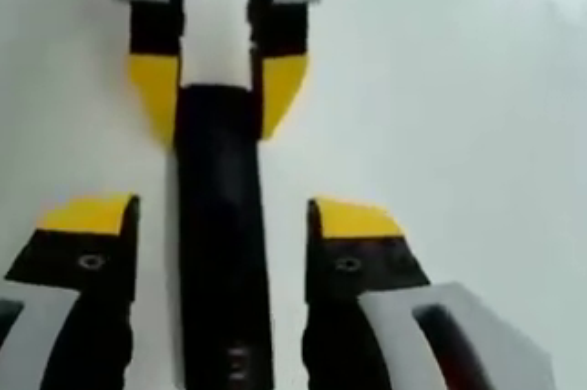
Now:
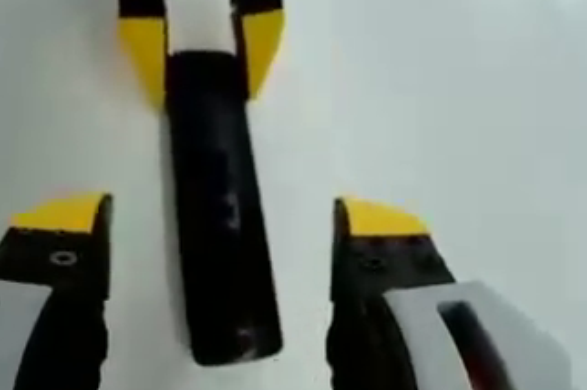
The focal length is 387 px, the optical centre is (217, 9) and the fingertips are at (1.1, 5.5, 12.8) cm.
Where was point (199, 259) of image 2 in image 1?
[200, 306]
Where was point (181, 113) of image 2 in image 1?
[189, 149]
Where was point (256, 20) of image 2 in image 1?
[276, 64]
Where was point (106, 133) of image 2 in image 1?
[112, 155]
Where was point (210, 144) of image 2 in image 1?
[218, 180]
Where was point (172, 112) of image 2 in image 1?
[180, 147]
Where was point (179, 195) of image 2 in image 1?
[182, 236]
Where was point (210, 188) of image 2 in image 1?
[215, 225]
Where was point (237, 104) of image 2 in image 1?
[249, 142]
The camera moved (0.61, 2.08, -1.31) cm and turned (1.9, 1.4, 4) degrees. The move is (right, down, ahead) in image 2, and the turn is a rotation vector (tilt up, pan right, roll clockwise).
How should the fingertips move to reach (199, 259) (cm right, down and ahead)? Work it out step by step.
Match in image 1: (200, 306)
Lens distortion: too large to triangulate
Estimated depth ≈ 13.6 cm
Right of the camera ≈ -0.8 cm
Down from the camera ≈ 10.4 cm
From the fingertips = (right, down, depth) - fingertips = (-0.8, 10.4, 13.6) - (1.1, 5.5, 12.8) = (-1.9, 4.9, 0.8) cm
Would closing now pinch that exact spot? no
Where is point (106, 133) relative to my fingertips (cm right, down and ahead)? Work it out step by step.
Match in image 1: (112, 155)
Lens distortion: too large to triangulate
Estimated depth ≈ 18.0 cm
Right of the camera ≈ -5.5 cm
Down from the camera ≈ 6.2 cm
From the fingertips = (right, down, depth) - fingertips = (-5.5, 6.2, 18.0) - (1.1, 5.5, 12.8) = (-6.6, 0.7, 5.2) cm
Would closing now pinch that exact spot? no
